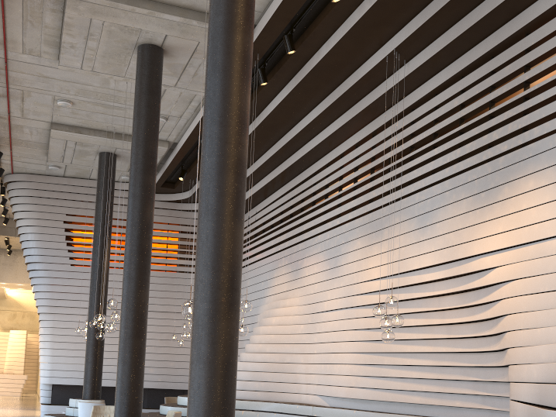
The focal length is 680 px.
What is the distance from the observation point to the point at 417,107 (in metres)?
9.91

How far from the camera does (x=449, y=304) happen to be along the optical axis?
861 cm

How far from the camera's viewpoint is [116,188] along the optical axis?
17.8 metres

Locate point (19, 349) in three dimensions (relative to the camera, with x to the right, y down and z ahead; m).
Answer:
(-11.75, 6.39, 30.58)

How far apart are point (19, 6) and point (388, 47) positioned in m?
4.93

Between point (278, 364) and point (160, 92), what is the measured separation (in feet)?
17.3

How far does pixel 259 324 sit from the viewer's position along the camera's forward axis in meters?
14.3

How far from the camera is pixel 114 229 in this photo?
17.8 meters

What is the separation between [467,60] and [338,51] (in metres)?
1.82

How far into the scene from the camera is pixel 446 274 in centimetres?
846

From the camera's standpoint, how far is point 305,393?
11.8m

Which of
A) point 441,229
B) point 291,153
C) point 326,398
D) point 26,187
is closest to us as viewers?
point 441,229

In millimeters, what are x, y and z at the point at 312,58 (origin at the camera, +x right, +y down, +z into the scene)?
(488, -2105, 10187)

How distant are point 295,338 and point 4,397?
18801 mm

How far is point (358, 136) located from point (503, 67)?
3455 millimetres

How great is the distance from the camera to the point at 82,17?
9576mm

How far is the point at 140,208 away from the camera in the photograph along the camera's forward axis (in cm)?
964

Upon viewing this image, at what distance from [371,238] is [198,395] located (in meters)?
5.77

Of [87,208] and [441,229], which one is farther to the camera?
[87,208]

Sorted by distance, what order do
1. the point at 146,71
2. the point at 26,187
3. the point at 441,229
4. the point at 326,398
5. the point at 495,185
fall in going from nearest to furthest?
the point at 495,185 → the point at 441,229 → the point at 146,71 → the point at 326,398 → the point at 26,187

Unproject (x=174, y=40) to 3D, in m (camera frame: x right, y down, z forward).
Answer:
(-1.45, -2.32, 10.07)

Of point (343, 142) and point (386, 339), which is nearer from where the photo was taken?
point (386, 339)
